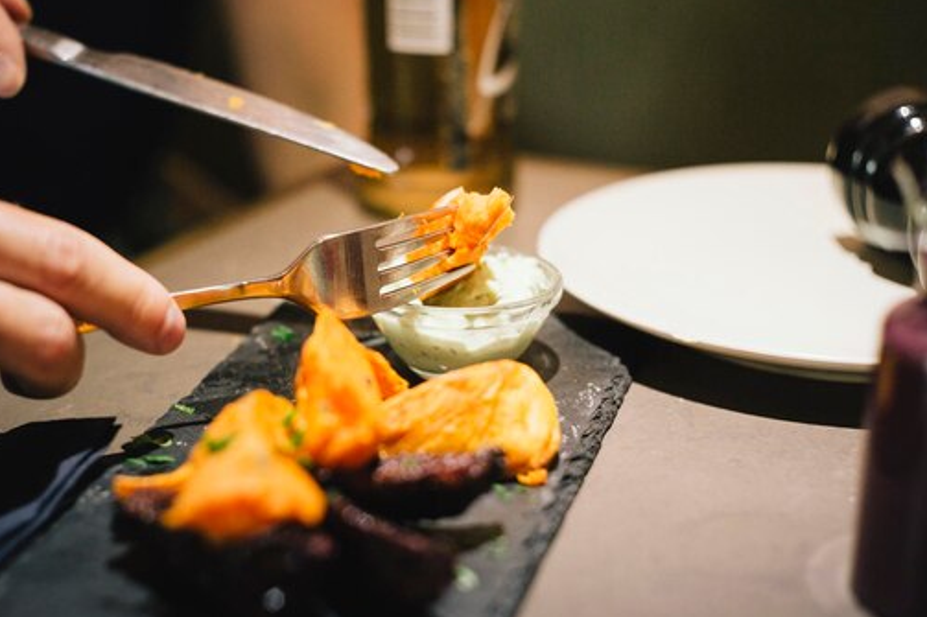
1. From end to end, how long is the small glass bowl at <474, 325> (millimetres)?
67 mm
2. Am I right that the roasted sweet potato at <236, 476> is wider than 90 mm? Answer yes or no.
No
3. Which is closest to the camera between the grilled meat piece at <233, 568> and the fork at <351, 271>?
The grilled meat piece
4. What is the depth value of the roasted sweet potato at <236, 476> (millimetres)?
487 mm
